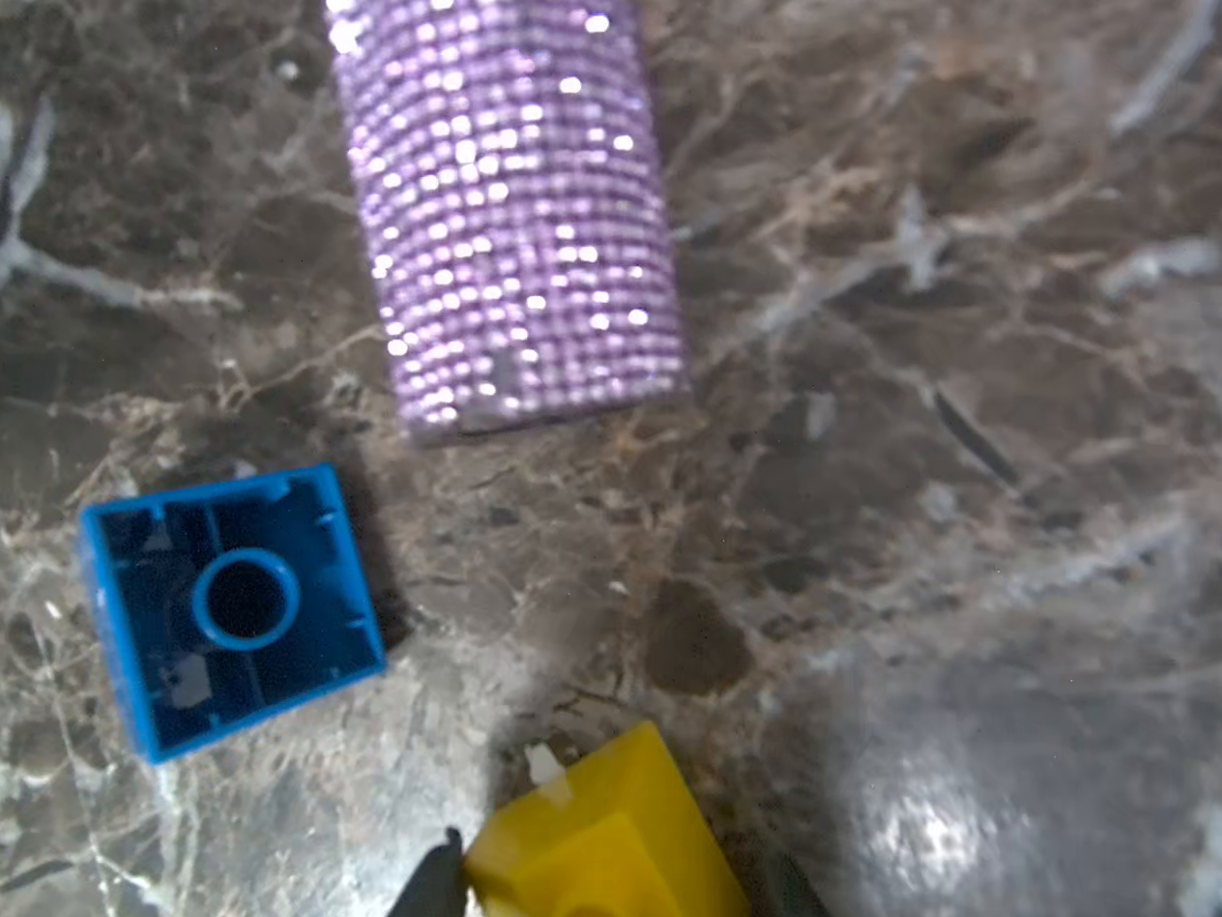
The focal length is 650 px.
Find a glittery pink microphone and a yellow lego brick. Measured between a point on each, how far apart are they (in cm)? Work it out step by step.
Glittery pink microphone: at (480, 11), depth ≈ 6.5 cm
Yellow lego brick: at (608, 889), depth ≈ 8.2 cm
Gap across the image ≈ 9.2 cm
Depth gap = 8.2 - 6.5 = 1.7 cm
Straight-line distance = sqrt(gap across the image^2 + depth gap^2) = sqrt(9.2^2 + 1.7^2) = 9.4 cm
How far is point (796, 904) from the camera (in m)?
0.08
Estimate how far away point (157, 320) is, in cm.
11.3
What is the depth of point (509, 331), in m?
0.07
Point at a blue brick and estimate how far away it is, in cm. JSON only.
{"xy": [228, 587], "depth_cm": 9.5}
